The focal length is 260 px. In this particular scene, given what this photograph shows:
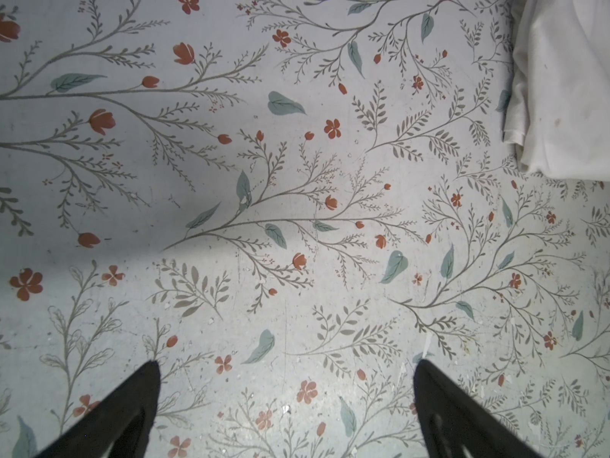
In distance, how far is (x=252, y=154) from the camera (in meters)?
0.197

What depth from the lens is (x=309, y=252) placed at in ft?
0.678

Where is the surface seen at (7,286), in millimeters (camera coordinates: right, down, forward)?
(-176, 32, 138)

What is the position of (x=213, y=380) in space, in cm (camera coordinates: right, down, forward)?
(-6.4, 9.9, 17.5)

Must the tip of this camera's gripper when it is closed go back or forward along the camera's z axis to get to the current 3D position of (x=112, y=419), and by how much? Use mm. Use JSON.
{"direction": "back", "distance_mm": 28}

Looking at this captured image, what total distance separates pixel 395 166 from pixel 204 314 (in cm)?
19.9

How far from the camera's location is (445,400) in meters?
0.079

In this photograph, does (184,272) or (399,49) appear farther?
(399,49)

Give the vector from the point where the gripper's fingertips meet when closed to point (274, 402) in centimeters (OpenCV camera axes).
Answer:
(-1.5, 6.9, 9.5)

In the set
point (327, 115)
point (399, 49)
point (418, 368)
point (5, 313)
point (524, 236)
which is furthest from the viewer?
point (524, 236)

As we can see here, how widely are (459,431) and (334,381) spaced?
0.147m

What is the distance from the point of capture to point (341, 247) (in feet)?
0.711

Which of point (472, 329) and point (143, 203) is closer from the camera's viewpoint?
point (143, 203)

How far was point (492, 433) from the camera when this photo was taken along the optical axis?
0.218 ft

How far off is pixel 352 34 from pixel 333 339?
0.822ft

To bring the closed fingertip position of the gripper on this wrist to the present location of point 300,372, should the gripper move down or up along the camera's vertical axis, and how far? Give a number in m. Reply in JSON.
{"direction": "down", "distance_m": 0.051}

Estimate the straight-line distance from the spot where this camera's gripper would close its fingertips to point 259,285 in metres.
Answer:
0.101

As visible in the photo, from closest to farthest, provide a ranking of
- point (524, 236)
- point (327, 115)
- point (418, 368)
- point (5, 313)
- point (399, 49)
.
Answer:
point (418, 368) < point (5, 313) < point (327, 115) < point (399, 49) < point (524, 236)

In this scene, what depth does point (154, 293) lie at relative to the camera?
0.166 metres

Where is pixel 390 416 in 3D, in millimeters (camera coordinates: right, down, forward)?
(71, 147, 221)

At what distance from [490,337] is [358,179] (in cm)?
19.6

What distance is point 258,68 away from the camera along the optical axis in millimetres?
204

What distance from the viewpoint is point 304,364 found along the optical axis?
0.651 feet

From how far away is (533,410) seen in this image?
0.280m

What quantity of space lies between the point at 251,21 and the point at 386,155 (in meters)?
0.154

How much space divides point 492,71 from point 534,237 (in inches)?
6.90
